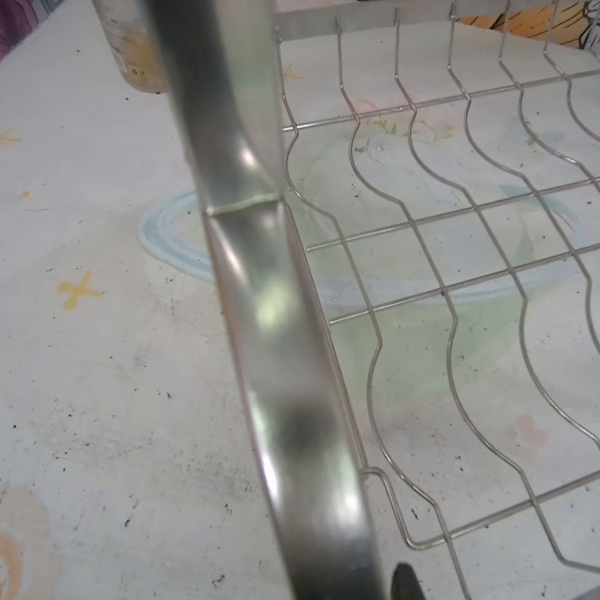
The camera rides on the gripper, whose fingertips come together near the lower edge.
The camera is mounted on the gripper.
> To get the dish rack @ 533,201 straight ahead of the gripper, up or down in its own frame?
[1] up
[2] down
[1]
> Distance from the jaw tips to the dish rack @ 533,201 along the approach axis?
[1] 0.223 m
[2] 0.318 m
[1]
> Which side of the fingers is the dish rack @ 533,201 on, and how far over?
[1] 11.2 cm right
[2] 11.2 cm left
[1]
